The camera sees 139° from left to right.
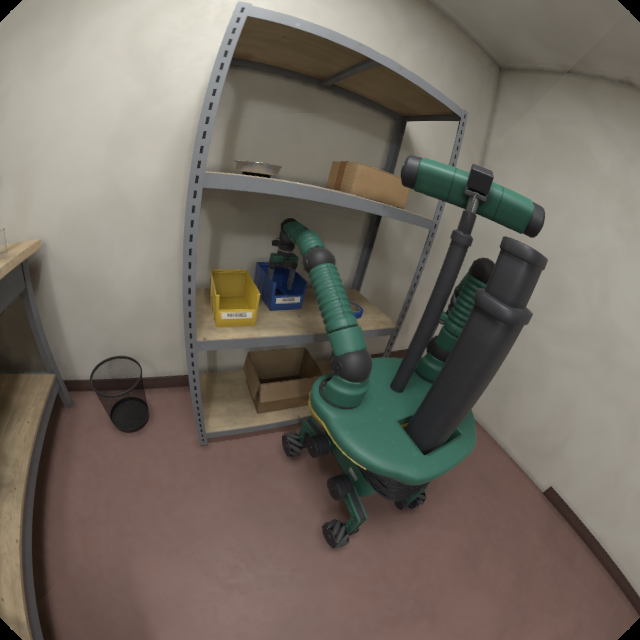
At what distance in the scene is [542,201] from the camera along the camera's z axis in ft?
3.446

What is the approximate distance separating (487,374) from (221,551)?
1.035 m

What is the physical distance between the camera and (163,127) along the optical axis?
66.8cm

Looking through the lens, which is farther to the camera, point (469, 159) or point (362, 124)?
point (469, 159)

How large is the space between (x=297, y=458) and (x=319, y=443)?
29.8cm

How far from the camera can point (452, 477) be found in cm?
112.0

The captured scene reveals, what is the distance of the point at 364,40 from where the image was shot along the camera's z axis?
0.709 m

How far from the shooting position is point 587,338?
35.00 inches

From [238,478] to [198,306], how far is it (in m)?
0.737

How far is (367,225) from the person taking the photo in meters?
1.291

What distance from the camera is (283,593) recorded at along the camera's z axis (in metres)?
0.553

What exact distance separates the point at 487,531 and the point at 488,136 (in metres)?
2.397

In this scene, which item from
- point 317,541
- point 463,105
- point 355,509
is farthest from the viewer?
point 463,105

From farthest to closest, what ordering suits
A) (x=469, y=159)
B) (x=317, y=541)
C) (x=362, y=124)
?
1. (x=469, y=159)
2. (x=362, y=124)
3. (x=317, y=541)

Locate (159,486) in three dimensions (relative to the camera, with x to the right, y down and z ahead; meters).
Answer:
(-0.659, 0.683, 0.789)

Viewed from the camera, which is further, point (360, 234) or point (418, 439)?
point (360, 234)

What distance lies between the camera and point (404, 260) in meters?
1.533

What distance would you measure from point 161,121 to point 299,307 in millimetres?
952

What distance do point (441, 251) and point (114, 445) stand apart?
7.244 feet

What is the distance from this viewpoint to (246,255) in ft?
3.640

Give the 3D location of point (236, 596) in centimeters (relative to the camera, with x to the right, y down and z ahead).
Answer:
(-28.3, 93.7, 50.3)

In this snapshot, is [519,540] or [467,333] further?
[519,540]

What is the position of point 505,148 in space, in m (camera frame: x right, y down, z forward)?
(1.228, -1.136, 1.175)
